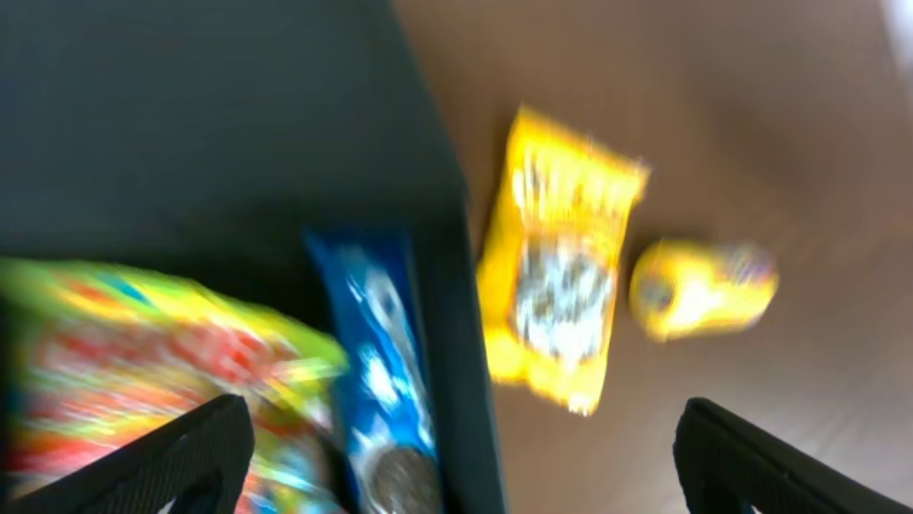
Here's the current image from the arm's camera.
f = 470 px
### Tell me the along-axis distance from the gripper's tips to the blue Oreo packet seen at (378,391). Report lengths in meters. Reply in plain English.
The forward offset of the blue Oreo packet seen at (378,391) from the gripper's fingertips along the gripper's pointing direction is 0.103 m.

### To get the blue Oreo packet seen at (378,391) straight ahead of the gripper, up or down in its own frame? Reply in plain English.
To aim directly at the blue Oreo packet seen at (378,391), the end effector must shift, in its own frame, down.

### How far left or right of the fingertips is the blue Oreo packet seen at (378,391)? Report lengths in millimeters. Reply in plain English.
Centering the tool tip on the blue Oreo packet seen at (378,391) calls for a sideways translation of 39 mm to the left.

